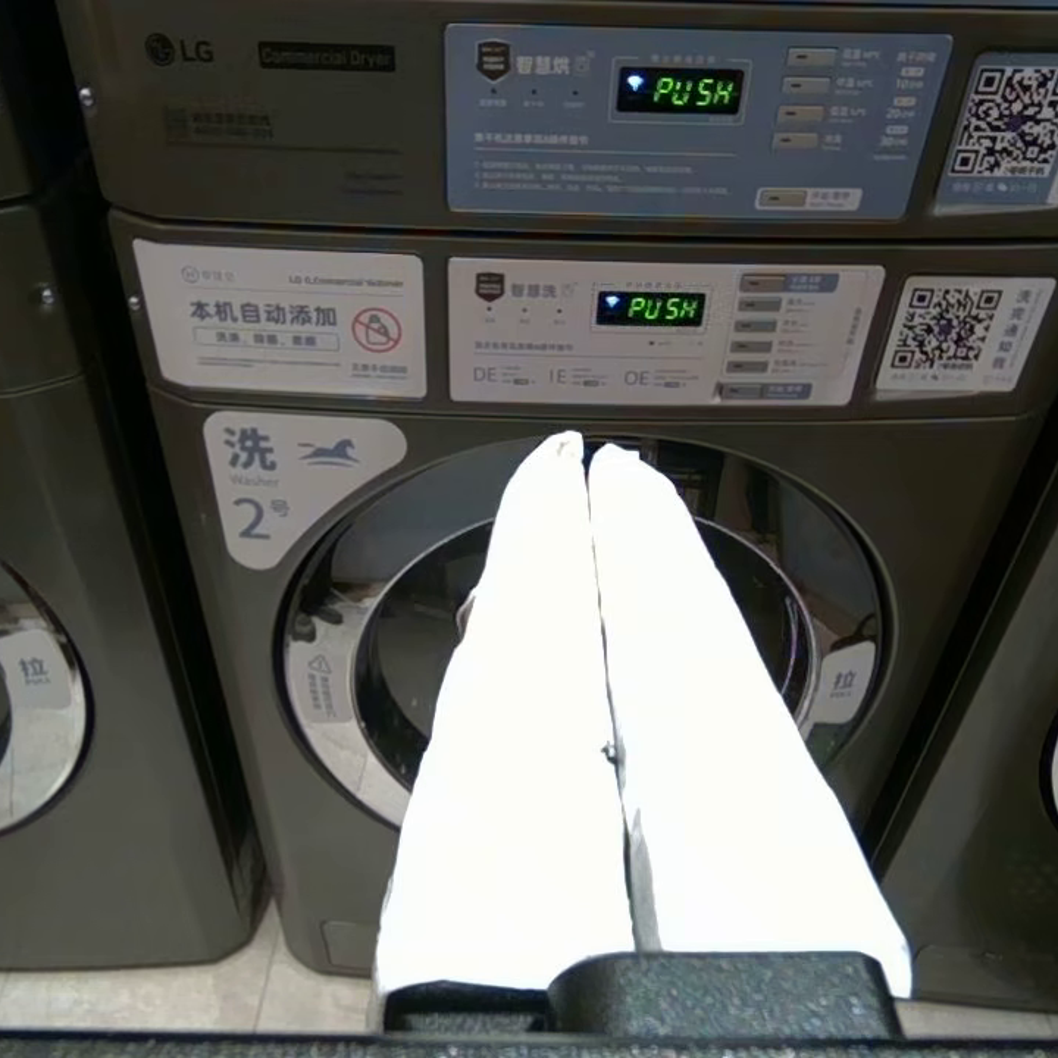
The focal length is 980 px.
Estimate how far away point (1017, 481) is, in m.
0.76
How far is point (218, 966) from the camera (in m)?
1.24
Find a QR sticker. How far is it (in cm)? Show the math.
Location: (1016, 115)
Edge pixels: (1016, 177), (1018, 67)
Apparent span = √((1018 - 1016)² + (177 - 67)²) = 110 px
True span ≈ 6.2 cm
Depth = focal length · true span / apparent span = 980 · 6.2 / 110 = 55.2 cm
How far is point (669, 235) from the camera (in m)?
0.60
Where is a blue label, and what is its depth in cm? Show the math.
Location: (617, 122)
Edge pixels: (446, 118), (927, 129)
Apparent span = √((927 - 446)² + (129 - 118)²) = 481 px
True span ≈ 27.8 cm
Depth = focal length · true span / apparent span = 980 · 27.8 / 481 = 56.6 cm
